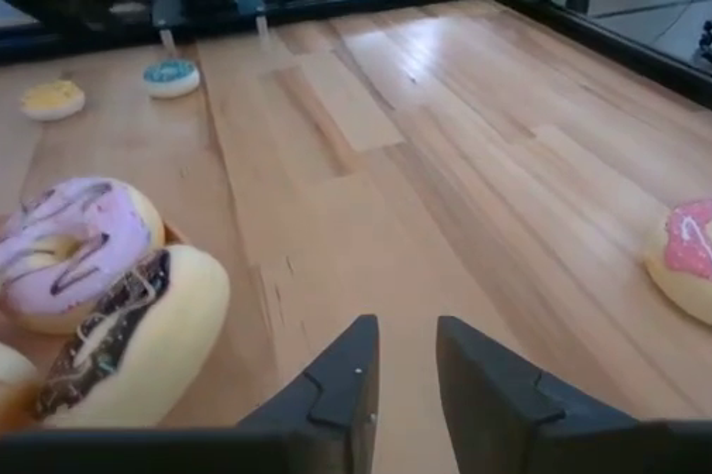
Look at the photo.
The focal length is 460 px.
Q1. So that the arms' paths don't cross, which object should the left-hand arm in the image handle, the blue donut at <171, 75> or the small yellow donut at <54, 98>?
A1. the small yellow donut

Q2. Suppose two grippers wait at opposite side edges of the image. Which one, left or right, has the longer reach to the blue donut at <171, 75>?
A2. right

